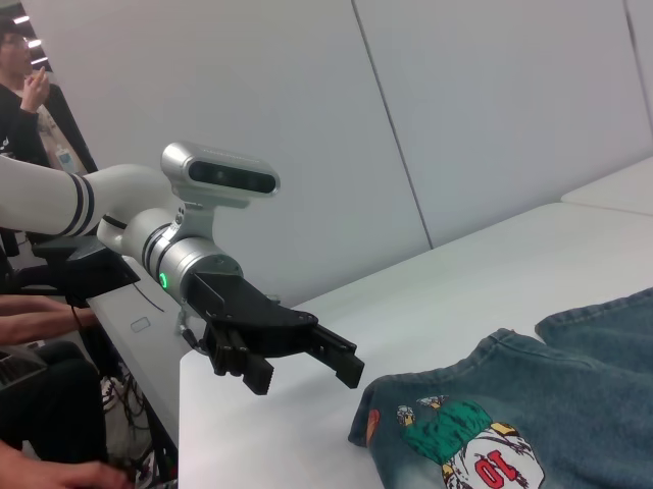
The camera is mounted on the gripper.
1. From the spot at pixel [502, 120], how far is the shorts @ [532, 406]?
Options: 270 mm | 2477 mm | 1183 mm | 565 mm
565 mm
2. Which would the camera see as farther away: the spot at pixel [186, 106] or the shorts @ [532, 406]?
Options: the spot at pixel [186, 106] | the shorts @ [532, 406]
the spot at pixel [186, 106]
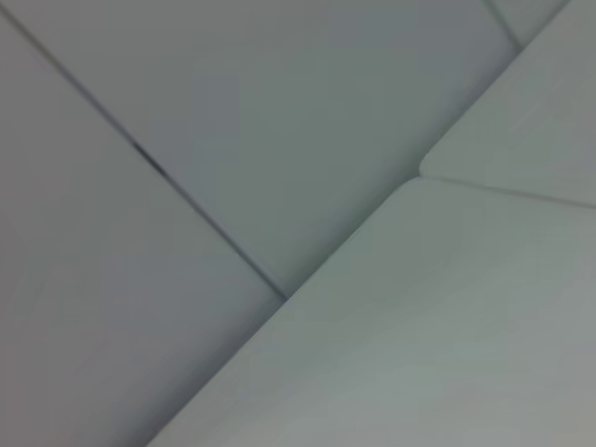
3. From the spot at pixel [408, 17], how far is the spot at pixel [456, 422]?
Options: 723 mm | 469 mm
469 mm
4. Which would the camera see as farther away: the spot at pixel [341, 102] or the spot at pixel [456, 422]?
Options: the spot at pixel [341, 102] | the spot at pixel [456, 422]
the spot at pixel [341, 102]
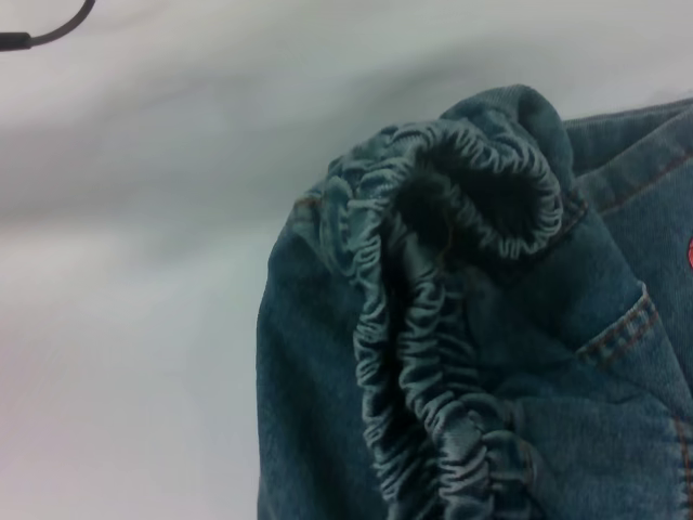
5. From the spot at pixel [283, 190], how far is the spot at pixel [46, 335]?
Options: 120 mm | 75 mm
120 mm
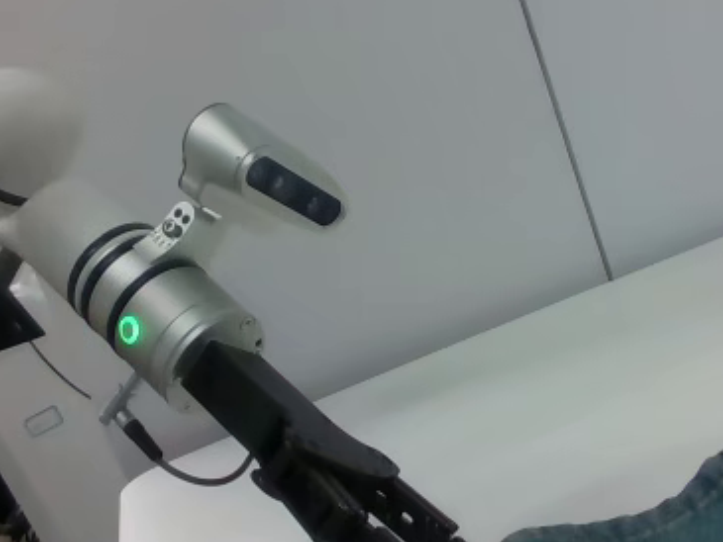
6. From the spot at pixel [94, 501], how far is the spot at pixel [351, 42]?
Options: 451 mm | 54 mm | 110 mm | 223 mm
451 mm
